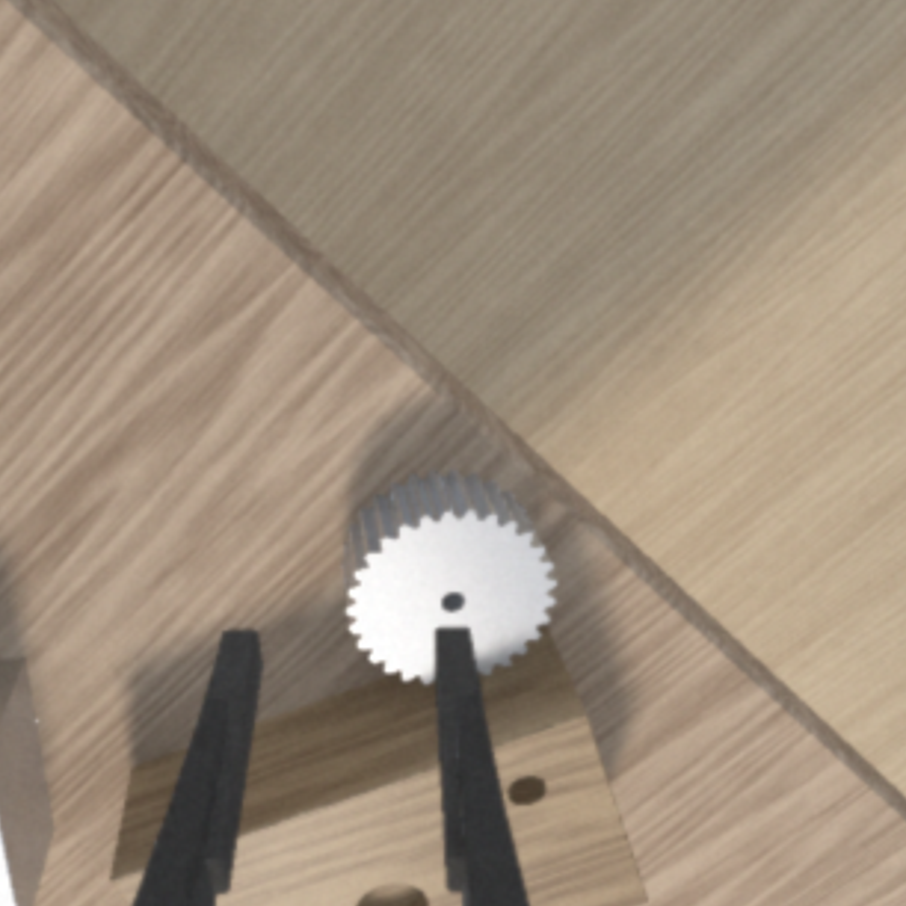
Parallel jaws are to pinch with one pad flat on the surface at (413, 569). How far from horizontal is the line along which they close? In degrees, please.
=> approximately 90 degrees
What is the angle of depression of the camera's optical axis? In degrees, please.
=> approximately 61 degrees
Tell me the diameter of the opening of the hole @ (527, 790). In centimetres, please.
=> approximately 1.0cm
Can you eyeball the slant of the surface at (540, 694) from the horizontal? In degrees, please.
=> approximately 90 degrees
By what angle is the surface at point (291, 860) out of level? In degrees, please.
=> approximately 0 degrees
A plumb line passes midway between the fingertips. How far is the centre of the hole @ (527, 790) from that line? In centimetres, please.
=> approximately 8.9cm
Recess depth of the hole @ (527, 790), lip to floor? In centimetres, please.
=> approximately 0.7cm
